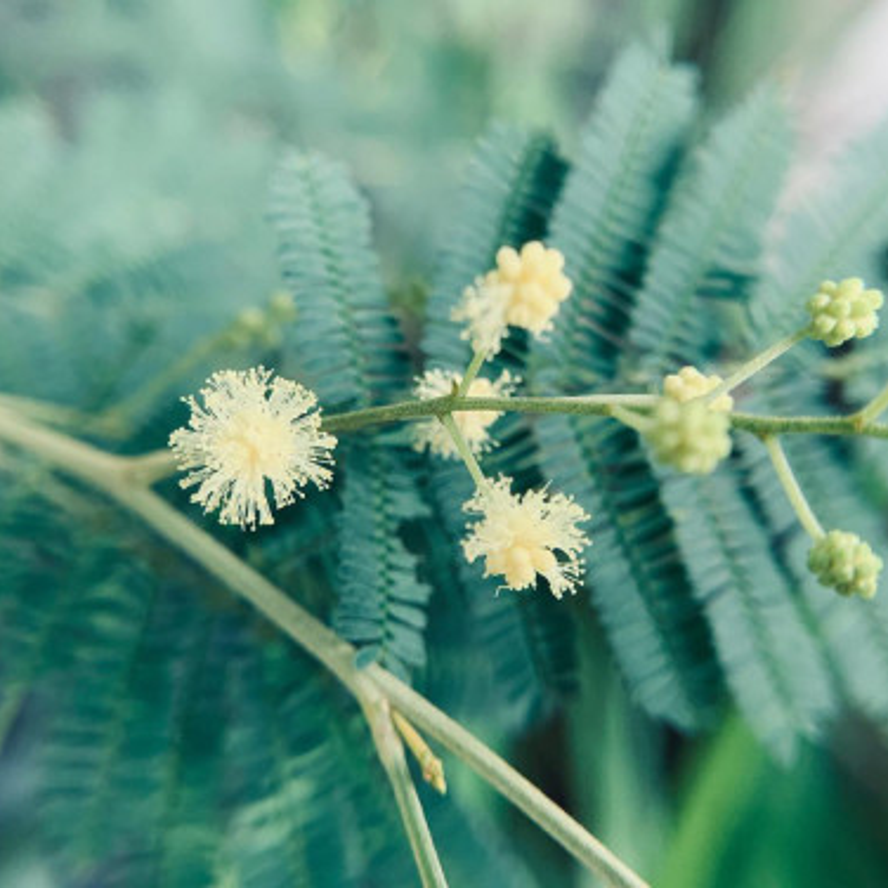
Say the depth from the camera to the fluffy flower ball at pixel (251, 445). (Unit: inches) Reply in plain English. It's about 2.8 inches away.
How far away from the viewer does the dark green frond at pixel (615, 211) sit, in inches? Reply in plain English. Estimated at 3.3 inches.
